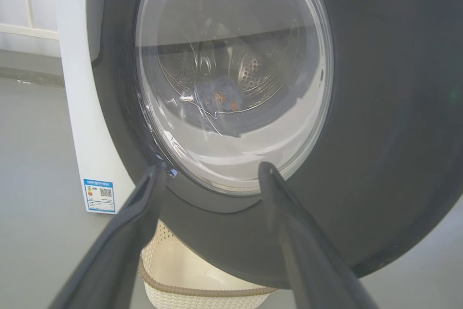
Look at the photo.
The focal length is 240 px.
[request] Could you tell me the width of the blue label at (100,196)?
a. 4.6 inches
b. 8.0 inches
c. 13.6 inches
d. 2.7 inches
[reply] d. 2.7 inches
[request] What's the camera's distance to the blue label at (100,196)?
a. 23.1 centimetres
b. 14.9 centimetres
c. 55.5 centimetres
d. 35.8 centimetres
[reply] c. 55.5 centimetres
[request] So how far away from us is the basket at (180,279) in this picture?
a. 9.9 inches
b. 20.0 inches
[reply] b. 20.0 inches
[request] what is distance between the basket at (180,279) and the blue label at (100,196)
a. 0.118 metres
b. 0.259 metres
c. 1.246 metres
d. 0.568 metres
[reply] b. 0.259 metres
